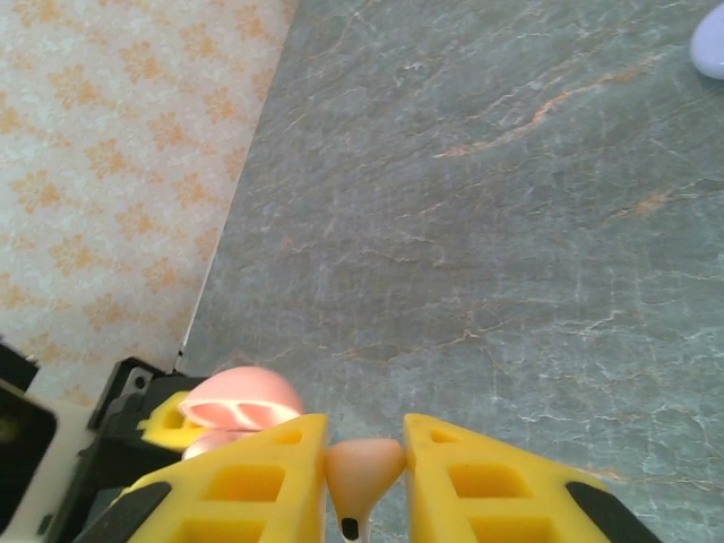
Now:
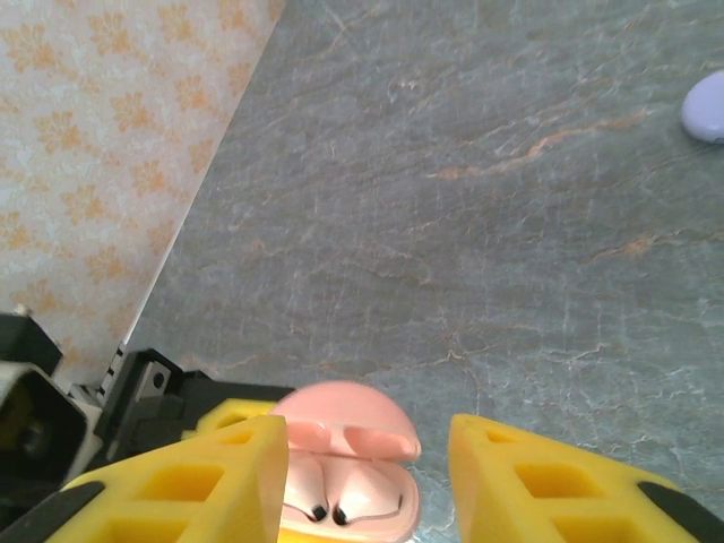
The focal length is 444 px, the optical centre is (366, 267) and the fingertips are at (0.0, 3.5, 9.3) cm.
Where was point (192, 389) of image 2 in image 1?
[155, 386]
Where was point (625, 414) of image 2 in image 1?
[643, 383]
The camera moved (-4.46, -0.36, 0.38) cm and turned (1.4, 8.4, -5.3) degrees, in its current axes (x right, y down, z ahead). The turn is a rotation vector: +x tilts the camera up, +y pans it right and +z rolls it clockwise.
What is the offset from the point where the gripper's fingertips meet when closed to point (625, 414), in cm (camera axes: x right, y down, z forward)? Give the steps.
Match in image 1: (643, 383)
Lens distortion: small
Corrected for the turn = (643, 383) rotated by (-1.4, -8.4, 5.3) degrees = (550, 406)
Parallax in x = 550 - 625 = -75 px
Pixels from centre = 550 - 366 = 184 px
Depth = (focal length * move right - pixels from centre * move ahead) / parallax = (444 * (-4.46) - 184 * 0.38) / (-75) = (-1980.24 - 69.92) / (-75) = -2050.16 / (-75) = 27.3 cm
Right of the camera ~ 16.1 cm
Down from the camera ~ 9.1 cm
Offset = (right, down, depth) - fingertips = (16.1, 9.1, 27.3) - (0.0, 3.5, 9.3) = (16.1, 5.6, 18.0) cm
Between the fingers? no
